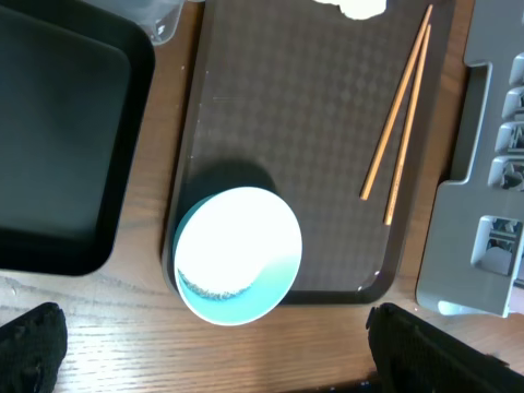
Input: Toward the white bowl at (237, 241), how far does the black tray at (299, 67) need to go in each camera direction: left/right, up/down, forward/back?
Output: Left 6.3 cm, down 17.0 cm and back 1.7 cm.
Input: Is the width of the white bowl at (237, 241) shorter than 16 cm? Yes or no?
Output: Yes.
